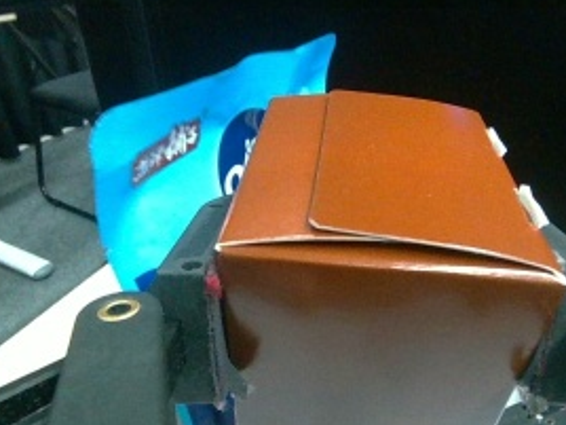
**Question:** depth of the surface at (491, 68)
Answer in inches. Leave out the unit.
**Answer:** 31.2

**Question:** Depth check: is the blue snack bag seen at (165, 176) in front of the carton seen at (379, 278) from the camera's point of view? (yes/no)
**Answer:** No.

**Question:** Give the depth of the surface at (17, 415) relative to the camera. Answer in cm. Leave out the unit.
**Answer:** 6.8

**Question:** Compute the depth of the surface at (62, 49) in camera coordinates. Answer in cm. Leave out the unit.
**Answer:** 227.0

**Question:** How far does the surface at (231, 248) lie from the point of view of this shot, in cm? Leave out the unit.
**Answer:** 7.1

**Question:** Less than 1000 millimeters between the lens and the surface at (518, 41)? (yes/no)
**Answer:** Yes.

